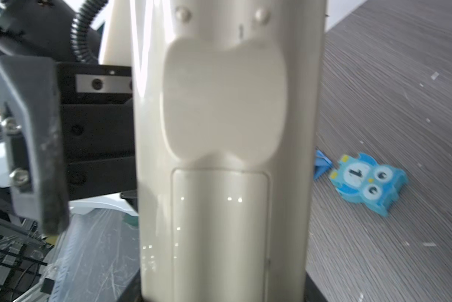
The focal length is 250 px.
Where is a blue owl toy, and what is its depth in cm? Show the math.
Position in the image: (368, 182)
Edges: (357, 202), (375, 161)
Size in pixels = sqrt((375 - 357)^2 + (202 - 161)^2) = 45 px
Real size ≈ 5.0 cm
Distance = focal length * real size / size in pixels = 250 * 5.0 / 45 = 27.8 cm
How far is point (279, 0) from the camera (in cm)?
5.4
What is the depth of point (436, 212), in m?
0.242
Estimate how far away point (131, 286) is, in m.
0.079
